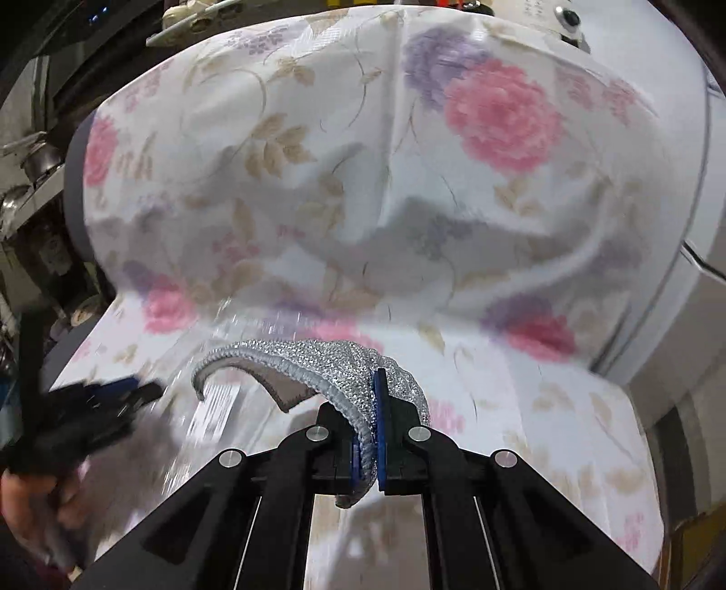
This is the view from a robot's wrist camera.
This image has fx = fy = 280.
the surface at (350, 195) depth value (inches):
8.8
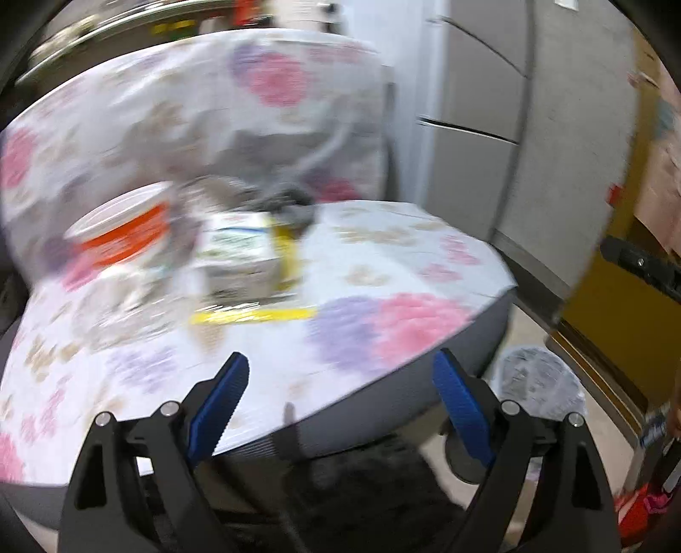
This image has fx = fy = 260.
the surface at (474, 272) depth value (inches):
11.0
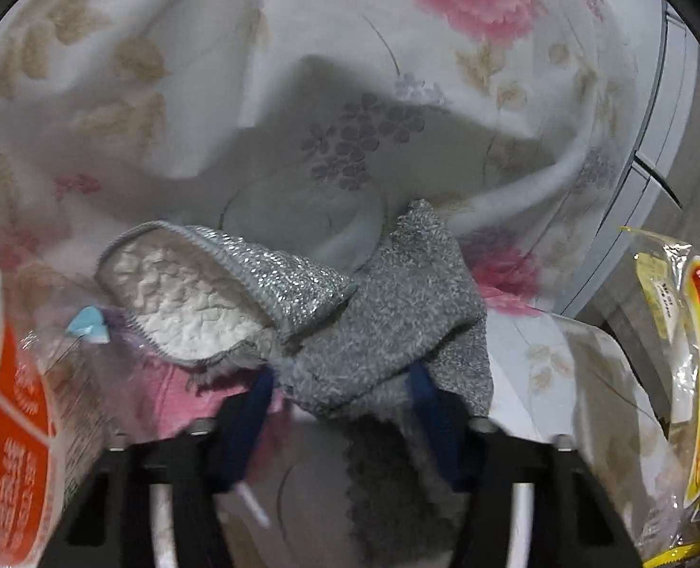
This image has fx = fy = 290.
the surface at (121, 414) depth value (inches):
3.8
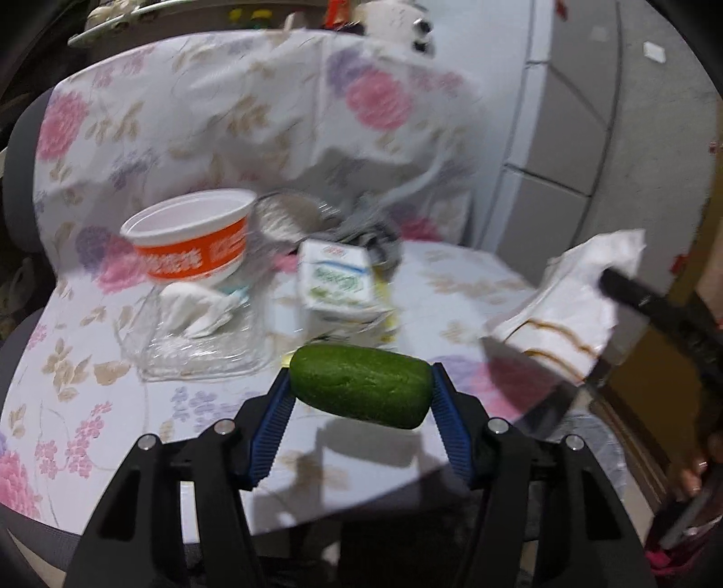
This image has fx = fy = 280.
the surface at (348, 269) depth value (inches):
10.3
